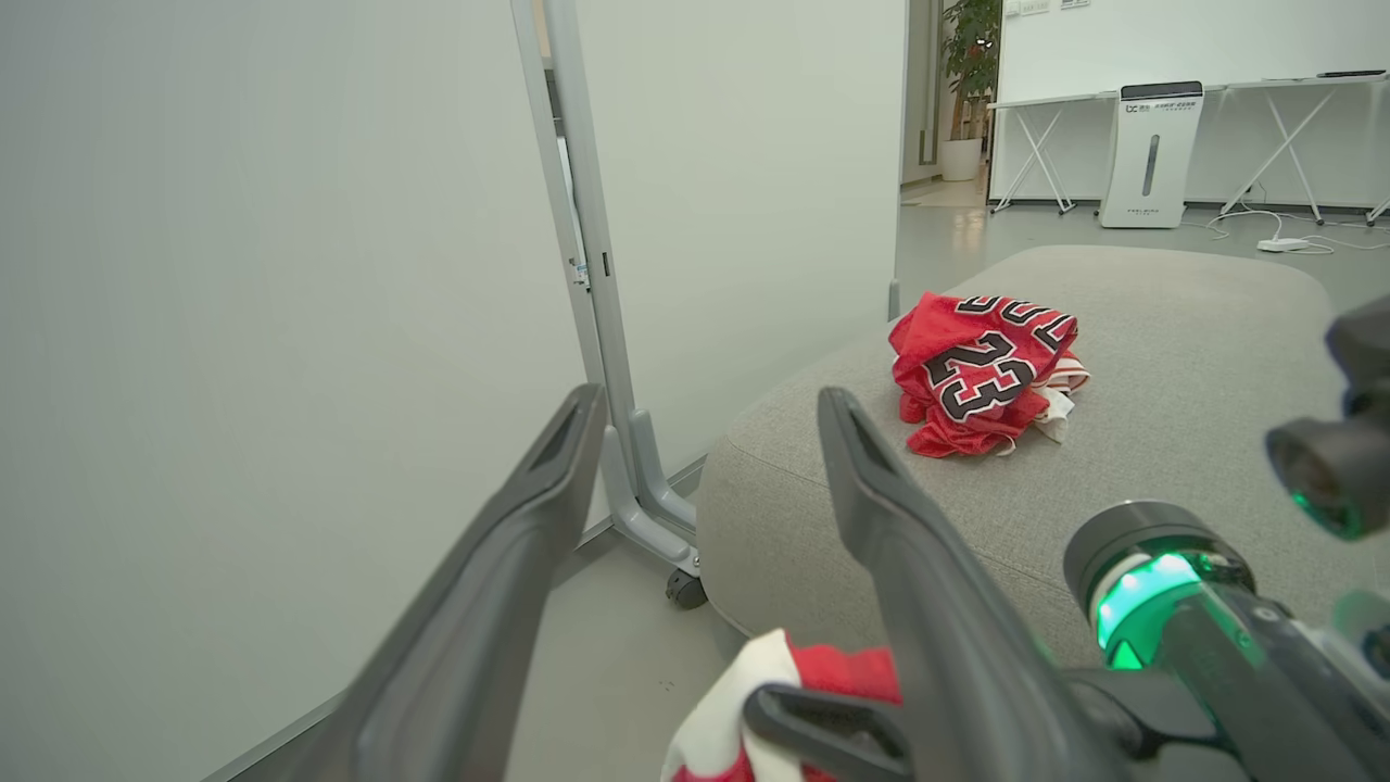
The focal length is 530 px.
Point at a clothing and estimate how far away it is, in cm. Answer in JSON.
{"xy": [982, 345], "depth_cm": 46.5}
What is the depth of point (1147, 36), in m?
2.698
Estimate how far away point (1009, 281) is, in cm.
88.6
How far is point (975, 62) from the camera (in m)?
4.037
